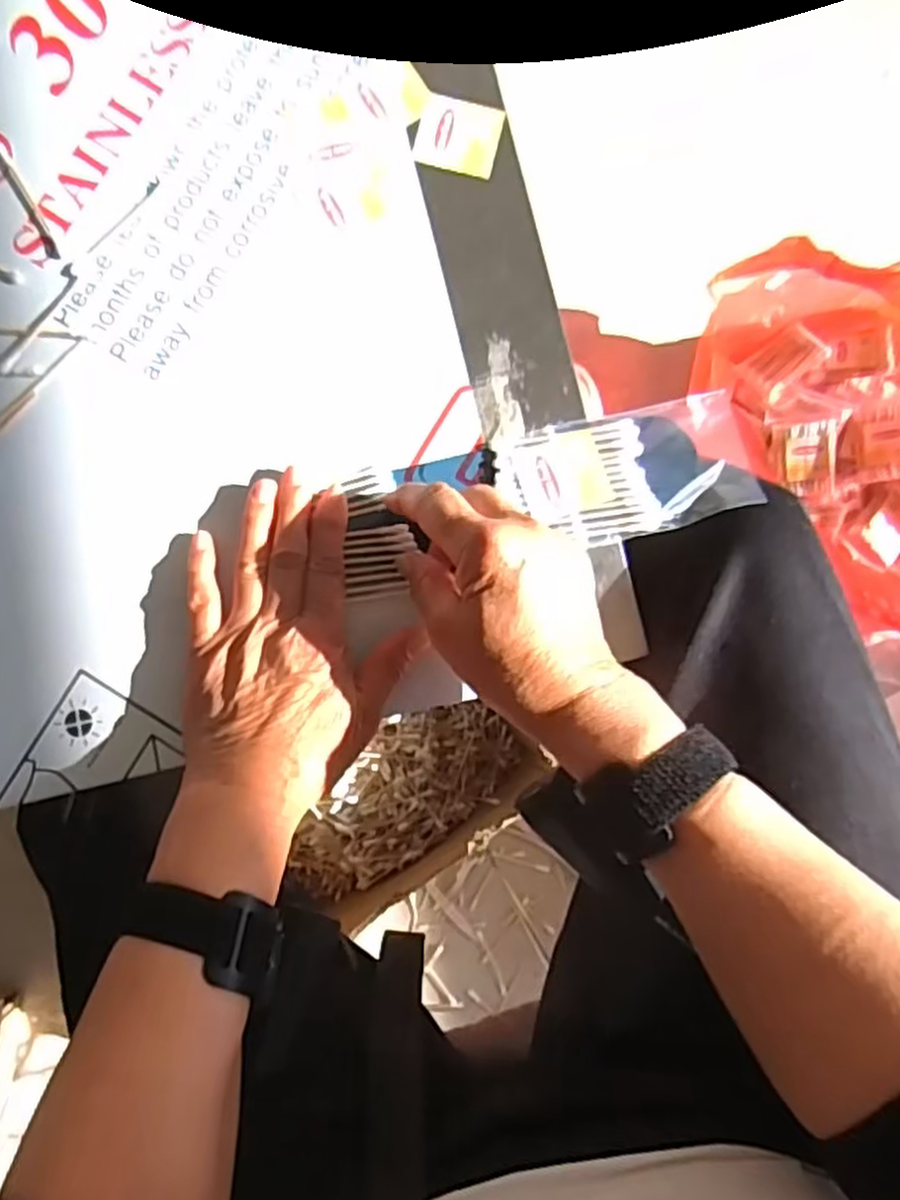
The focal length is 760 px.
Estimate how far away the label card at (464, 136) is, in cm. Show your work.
Endpoints: (416, 125), (499, 145)
Real size ≈ 4.6 cm
Size in pixels = √((499 - 416)² + (145 - 125)²) = 85 px
Depth = focal length · real size / size in pixels = 760 · 4.6 / 85 = 41.1 cm
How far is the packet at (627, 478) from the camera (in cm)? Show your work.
Endpoints: (493, 487), (739, 419)
Real size ≈ 13.3 cm
Size in pixels = √((739 - 493)² + (487 - 419)²) = 255 px
Depth = focal length · real size / size in pixels = 760 · 13.3 / 255 = 39.6 cm
